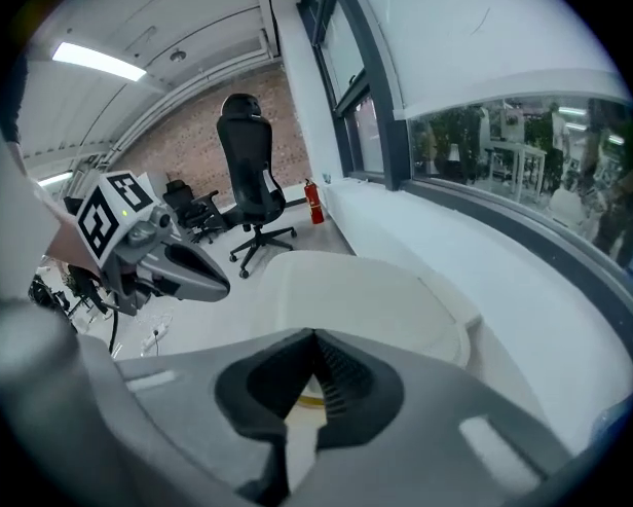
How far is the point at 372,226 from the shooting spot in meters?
0.523

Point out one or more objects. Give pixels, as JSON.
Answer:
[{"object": "lid", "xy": [370, 297]}]

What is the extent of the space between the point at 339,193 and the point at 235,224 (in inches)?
28.88

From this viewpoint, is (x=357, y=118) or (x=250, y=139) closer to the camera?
(x=250, y=139)

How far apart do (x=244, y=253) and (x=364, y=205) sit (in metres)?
1.255

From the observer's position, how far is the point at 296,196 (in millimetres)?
2717

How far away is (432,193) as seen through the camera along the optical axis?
0.519 meters

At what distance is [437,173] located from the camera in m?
0.563

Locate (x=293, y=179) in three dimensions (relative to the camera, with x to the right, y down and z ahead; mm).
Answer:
(-409, -1317, 2583)

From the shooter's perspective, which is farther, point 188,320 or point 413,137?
point 188,320

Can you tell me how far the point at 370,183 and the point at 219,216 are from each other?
108.3cm

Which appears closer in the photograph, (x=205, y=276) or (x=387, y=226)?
(x=205, y=276)

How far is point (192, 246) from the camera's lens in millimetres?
179

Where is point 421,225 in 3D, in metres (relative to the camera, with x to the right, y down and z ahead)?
(0.311, -0.081, 0.404)

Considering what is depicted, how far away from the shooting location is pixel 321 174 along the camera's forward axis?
1.526 m

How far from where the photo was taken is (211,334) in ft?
2.305

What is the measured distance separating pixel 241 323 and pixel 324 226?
1.170 meters

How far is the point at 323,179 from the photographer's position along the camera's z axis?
1.506m
